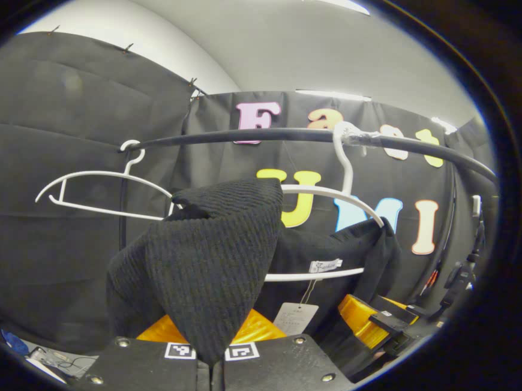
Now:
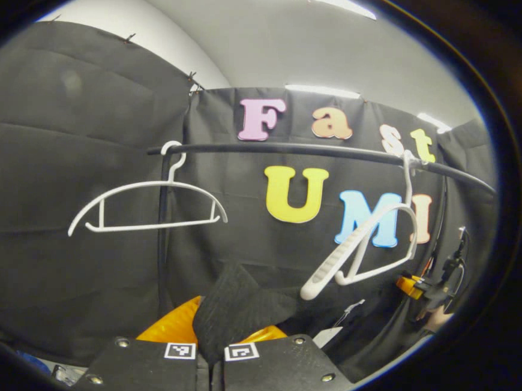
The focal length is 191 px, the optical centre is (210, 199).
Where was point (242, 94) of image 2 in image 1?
[239, 98]
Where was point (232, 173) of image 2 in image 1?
[225, 175]
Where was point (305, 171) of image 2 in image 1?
[296, 174]
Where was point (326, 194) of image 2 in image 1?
[318, 198]
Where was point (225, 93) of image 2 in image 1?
[223, 98]
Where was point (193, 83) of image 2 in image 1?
[194, 88]
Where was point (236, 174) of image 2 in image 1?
[230, 176]
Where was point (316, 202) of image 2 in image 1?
[307, 206]
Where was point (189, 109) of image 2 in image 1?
[188, 114]
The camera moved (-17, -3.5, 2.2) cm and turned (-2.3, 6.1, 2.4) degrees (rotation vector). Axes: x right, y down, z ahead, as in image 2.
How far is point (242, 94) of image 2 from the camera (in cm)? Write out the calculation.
Match in image 1: (239, 98)
Lens distortion: too large to triangulate
Depth by eye ≈ 113.5 cm
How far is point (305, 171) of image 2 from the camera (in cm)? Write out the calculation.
Match in image 1: (296, 174)
Lens distortion: too large to triangulate
Depth by eye ≈ 92.0 cm
